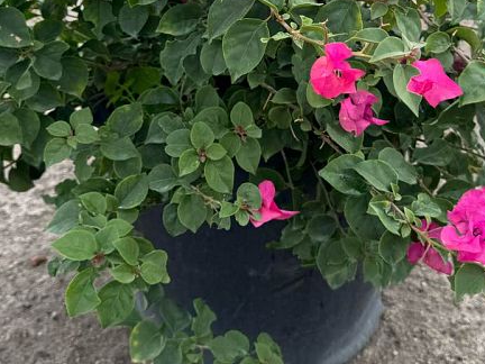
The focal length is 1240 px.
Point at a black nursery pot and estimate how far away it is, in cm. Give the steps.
Pixel: (267, 298)
Edges: (137, 228), (364, 345)
Size in pixels = sqrt((364 - 137)**2 + (345 - 228)**2) = 255 px
Actual size ~ 37.2 cm
Depth = focal length * actual size / size in pixels = 1240 * 37.2 / 255 = 180.9 cm
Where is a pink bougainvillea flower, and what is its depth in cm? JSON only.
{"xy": [481, 228], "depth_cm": 140.6}
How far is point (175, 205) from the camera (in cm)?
152.5
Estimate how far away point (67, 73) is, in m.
1.571
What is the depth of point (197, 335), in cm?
158.5
